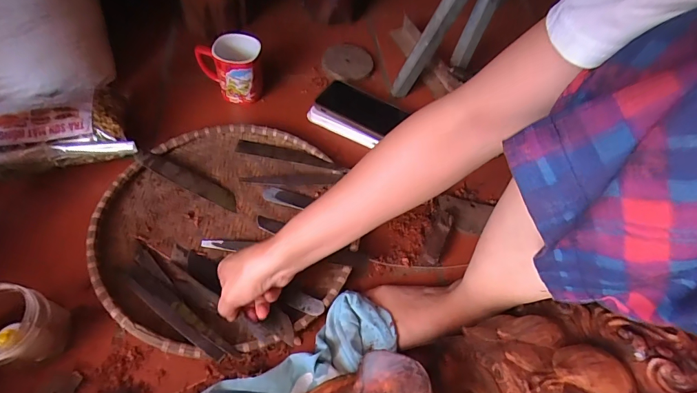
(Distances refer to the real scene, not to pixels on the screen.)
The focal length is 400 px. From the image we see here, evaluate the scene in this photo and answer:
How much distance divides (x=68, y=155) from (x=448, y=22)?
0.598 m

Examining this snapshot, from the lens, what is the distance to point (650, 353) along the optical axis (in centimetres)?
29.8

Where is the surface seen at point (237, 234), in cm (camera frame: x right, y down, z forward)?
(-15.3, 5.2, 55.3)

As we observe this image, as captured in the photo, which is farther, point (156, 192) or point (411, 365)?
point (156, 192)

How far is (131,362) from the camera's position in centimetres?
45.0

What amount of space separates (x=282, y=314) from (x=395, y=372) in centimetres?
20.1

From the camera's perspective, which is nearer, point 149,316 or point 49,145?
point 149,316

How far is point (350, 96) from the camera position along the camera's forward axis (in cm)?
70.5

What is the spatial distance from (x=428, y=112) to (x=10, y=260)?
2.025 ft

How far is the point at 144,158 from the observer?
0.578 m

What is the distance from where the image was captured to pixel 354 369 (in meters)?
0.428

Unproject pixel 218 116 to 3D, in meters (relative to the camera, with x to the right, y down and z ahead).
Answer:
(-0.240, -0.147, 0.736)

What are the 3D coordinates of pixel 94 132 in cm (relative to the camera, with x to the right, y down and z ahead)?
(-35.5, -8.9, 55.7)

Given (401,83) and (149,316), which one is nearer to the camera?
(149,316)

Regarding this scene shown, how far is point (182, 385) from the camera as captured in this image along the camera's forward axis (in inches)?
17.49

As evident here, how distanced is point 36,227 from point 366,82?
581 millimetres

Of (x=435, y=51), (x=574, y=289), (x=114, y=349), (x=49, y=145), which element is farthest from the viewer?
(x=435, y=51)

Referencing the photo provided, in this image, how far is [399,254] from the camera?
56.1 cm

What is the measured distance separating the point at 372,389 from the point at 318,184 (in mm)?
336

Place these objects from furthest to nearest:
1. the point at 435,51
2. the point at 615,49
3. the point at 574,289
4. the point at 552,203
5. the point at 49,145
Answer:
the point at 435,51 → the point at 49,145 → the point at 574,289 → the point at 615,49 → the point at 552,203

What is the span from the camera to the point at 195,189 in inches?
22.60

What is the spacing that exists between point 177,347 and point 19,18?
20.91 inches

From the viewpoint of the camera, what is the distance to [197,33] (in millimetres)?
821
